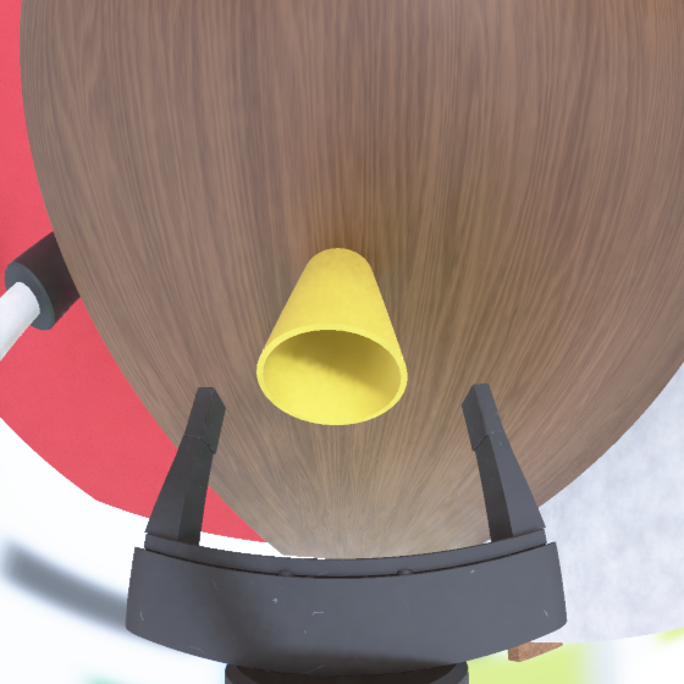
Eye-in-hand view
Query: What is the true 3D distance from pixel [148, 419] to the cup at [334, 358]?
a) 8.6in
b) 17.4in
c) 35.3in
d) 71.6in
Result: d
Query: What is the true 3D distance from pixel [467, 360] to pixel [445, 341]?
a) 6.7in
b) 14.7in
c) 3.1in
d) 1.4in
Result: d
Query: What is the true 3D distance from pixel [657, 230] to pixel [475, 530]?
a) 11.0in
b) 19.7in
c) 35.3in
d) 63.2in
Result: c
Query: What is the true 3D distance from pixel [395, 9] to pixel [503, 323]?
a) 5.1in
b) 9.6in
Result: b
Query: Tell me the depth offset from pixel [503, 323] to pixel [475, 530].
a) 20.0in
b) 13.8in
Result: a
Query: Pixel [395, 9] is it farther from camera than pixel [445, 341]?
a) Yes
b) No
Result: b
